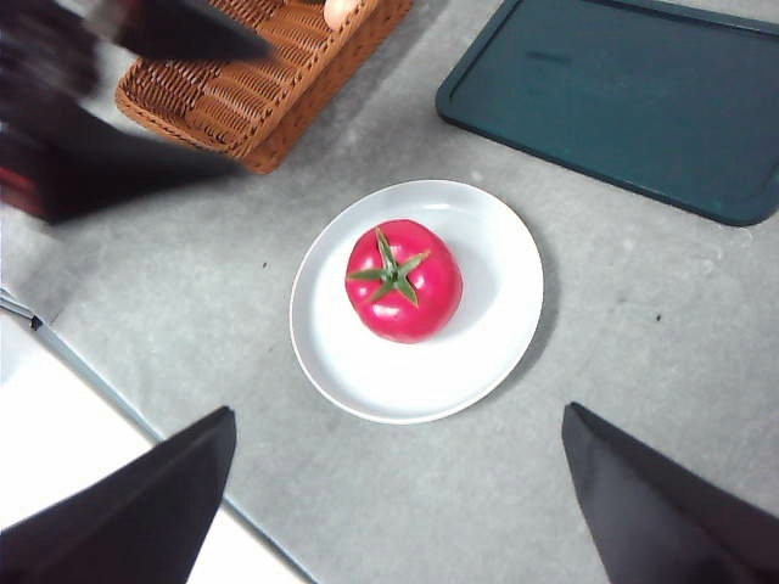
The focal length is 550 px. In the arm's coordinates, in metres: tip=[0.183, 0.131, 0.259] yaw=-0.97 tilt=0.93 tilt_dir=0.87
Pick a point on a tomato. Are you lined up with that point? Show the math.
Tomato: at (402, 282)
Going straight down, the gripper lands at: (533, 531)
Offset right in the image ~ -0.055 m
Offset up in the image ~ 0.135 m
Image right, in the arm's axes = (cos(yaw), sin(yaw)) = (cos(-0.97), sin(-0.97)) = (0.565, -0.825)
Image up, in the arm's axes = (-sin(yaw), cos(yaw)) = (0.825, 0.565)
Move = offset right * image right + offset up * image up = -0.055 * (0.565, -0.825) + 0.135 * (0.825, 0.565) = (0.080, 0.122) m
Goal = tip + move = (0.183, 0.131) + (0.080, 0.122) = (0.263, 0.253) m
Length of the move = sqrt(0.080**2 + 0.122**2) = 0.146 m
Lined up (within 0.02 m)? 0.146 >= 0.02, so no
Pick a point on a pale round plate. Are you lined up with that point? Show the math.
Pale round plate: at (499, 305)
Going straight down, the gripper lands at: (533, 531)
Offset right in the image ~ -0.006 m
Offset up in the image ~ 0.141 m
Image right, in the arm's axes = (cos(yaw), sin(yaw)) = (cos(-0.97), sin(-0.97)) = (0.565, -0.825)
Image up, in the arm's axes = (-sin(yaw), cos(yaw)) = (0.825, 0.565)
Move = offset right * image right + offset up * image up = -0.006 * (0.565, -0.825) + 0.141 * (0.825, 0.565) = (0.113, 0.085) m
Goal = tip + move = (0.183, 0.131) + (0.113, 0.085) = (0.296, 0.216) m
Length of the move = sqrt(0.113**2 + 0.085**2) = 0.141 m
Lined up (within 0.02 m)? 0.141 >= 0.02, so no
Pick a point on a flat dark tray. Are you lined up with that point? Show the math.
Flat dark tray: at (622, 99)
Going straight down, the gripper lands at: (533, 531)
Offset right in the image ~ 0.101 m
Offset up in the image ~ 0.296 m
Image right, in the arm's axes = (cos(yaw), sin(yaw)) = (cos(-0.97), sin(-0.97)) = (0.565, -0.825)
Image up, in the arm's axes = (-sin(yaw), cos(yaw)) = (0.825, 0.565)
Move = offset right * image right + offset up * image up = 0.101 * (0.565, -0.825) + 0.296 * (0.825, 0.565) = (0.301, 0.084) m
Goal = tip + move = (0.183, 0.131) + (0.301, 0.084) = (0.484, 0.215) m
Length of the move = sqrt(0.301**2 + 0.084**2) = 0.313 m
Lined up (within 0.02 m)? 0.313 >= 0.02, so no
